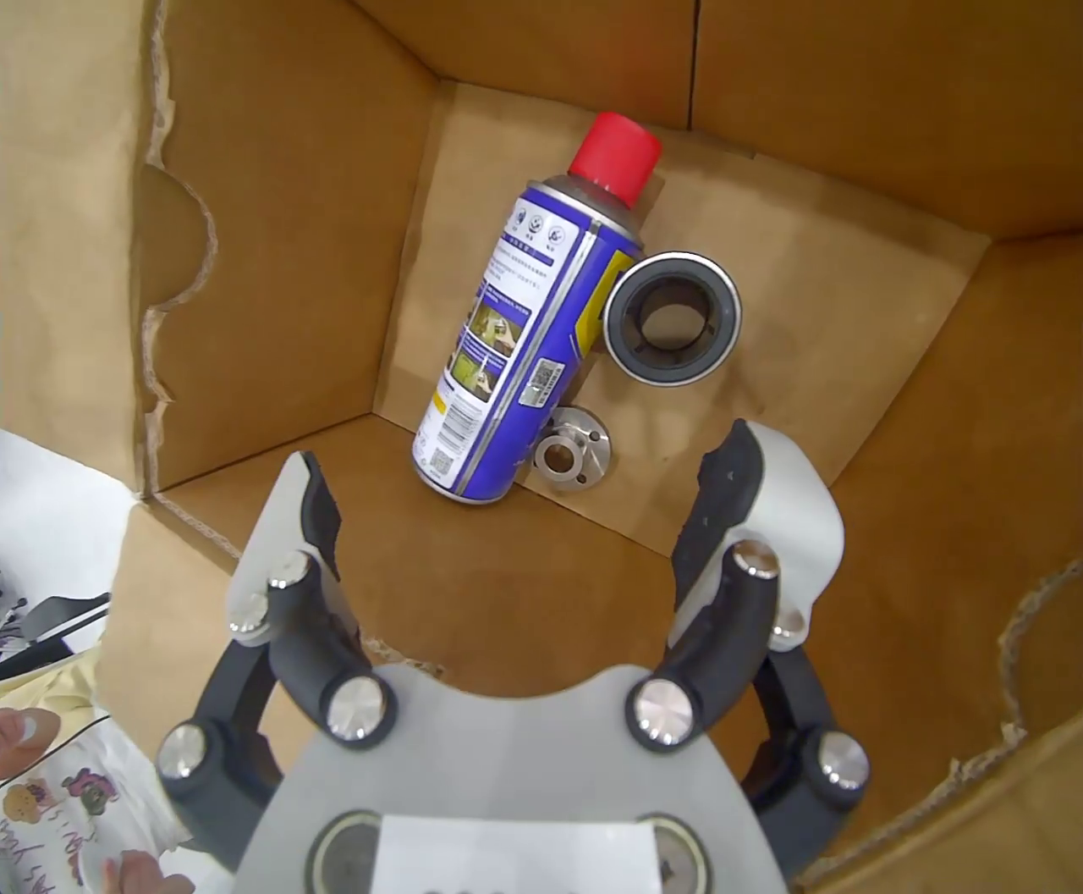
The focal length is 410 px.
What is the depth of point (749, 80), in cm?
12.7
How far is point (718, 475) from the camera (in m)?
0.098
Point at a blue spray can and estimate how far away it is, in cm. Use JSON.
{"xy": [526, 339], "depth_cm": 18.1}
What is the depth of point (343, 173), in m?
0.191
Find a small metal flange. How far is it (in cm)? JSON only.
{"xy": [574, 458], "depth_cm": 23.9}
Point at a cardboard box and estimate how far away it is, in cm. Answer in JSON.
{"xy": [279, 211], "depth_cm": 17.2}
